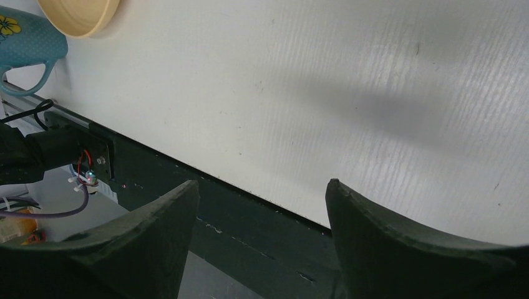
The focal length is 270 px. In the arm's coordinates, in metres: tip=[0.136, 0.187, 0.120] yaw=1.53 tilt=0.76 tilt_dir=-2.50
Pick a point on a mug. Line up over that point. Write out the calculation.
Mug: at (33, 45)
Where the gripper would land: (326, 139)
Gap right in the image: about -0.400 m
Gap up in the image: about 0.091 m
Image right, in the arm's axes = (cos(yaw), sin(yaw)) = (cos(1.53), sin(1.53)) = (0.041, 0.999)
Image up, in the arm's axes = (-sin(yaw), cos(yaw)) = (-0.999, 0.041)
Move = gap right * image right + gap up * image up = -0.400 * (0.041, 0.999) + 0.091 * (-0.999, 0.041) = (-0.107, -0.396) m
Goal = tip + move = (0.136, 0.187) + (-0.107, -0.396) = (0.029, -0.209) m
Distance to move = sqrt((-0.107)^2 + (-0.396)^2) = 0.410 m
Lined up already (within 0.02 m)? 0.410 >= 0.02, so no
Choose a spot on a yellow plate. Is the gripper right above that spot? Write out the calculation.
Yellow plate: at (80, 17)
Where the gripper would land: (326, 139)
Gap right in the image: about -0.341 m
Gap up in the image: about 0.126 m
Image right, in the arm's axes = (cos(yaw), sin(yaw)) = (cos(1.53), sin(1.53)) = (0.041, 0.999)
Image up, in the arm's axes = (-sin(yaw), cos(yaw)) = (-0.999, 0.041)
Move = gap right * image right + gap up * image up = -0.341 * (0.041, 0.999) + 0.126 * (-0.999, 0.041) = (-0.140, -0.335) m
Goal = tip + move = (0.136, 0.187) + (-0.140, -0.335) = (-0.004, -0.148) m
Distance to move = sqrt((-0.140)^2 + (-0.335)^2) = 0.363 m
Lined up (within 0.02 m)? 0.363 >= 0.02, so no
